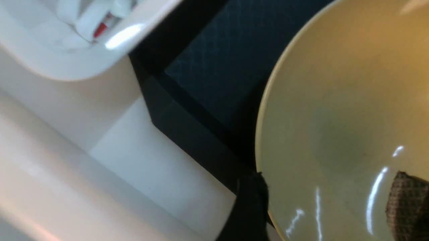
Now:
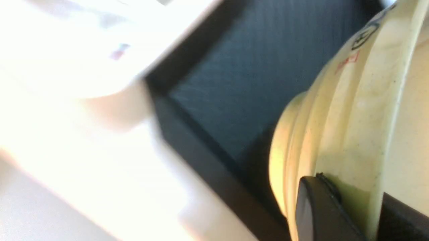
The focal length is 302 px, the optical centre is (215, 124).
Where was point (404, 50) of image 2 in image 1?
moved
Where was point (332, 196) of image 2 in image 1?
on the gripper
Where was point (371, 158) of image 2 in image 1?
moved
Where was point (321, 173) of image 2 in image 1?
on the gripper
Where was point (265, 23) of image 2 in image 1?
out of view
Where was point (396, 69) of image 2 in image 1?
moved
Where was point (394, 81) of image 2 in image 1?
moved
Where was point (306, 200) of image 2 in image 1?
on the gripper
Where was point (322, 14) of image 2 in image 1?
out of view
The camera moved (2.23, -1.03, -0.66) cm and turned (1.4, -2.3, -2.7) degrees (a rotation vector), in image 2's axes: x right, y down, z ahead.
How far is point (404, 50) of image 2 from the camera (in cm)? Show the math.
In image 1: it moved, so can't triangulate
Depth by eye ≈ 9.1 cm
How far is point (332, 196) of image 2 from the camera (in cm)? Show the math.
In image 1: it moves with the camera, so can't triangulate
Depth by eye ≈ 9.8 cm
